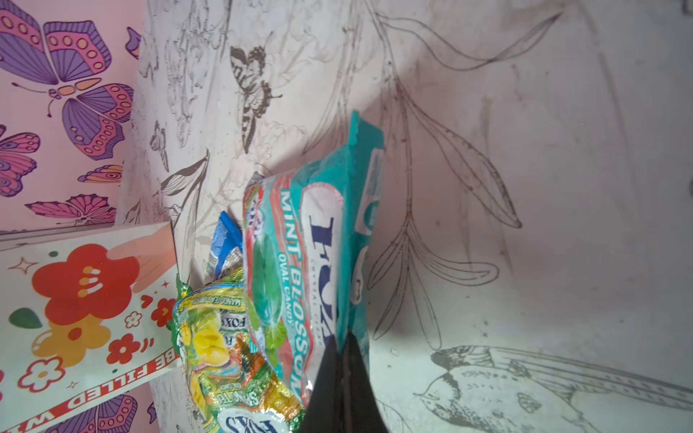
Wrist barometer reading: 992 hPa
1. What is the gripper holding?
A teal and white candy packet
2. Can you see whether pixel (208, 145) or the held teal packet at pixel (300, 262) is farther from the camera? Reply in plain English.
Of pixel (208, 145) and the held teal packet at pixel (300, 262), the camera is farther from pixel (208, 145).
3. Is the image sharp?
No, it's somewhat soft and blurry
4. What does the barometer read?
The wrist barometer reads 992 hPa.
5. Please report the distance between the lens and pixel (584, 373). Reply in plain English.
The range from the camera to pixel (584, 373) is 88 millimeters.
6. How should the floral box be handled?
Grip it gently by its sides so that it doesn't get crushed.
